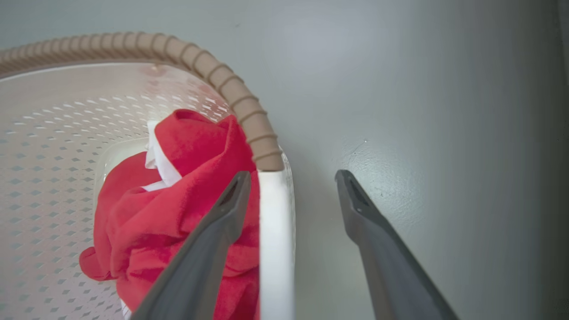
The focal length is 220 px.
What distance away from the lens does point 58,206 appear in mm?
226

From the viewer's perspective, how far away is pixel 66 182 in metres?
0.227

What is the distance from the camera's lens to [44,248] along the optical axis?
0.699ft

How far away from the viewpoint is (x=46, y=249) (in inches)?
8.42

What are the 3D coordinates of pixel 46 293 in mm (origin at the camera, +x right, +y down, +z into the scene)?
(-238, 136, 201)

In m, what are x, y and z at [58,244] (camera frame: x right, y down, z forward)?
(-0.243, 0.093, 0.222)

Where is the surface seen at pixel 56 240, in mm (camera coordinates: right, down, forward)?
(-245, 89, 222)

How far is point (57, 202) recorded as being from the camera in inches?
8.86

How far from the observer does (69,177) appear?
0.748 ft

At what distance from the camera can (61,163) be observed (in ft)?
0.722

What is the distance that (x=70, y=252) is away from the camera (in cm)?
22.6

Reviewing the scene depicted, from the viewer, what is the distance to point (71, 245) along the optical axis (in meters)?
0.227
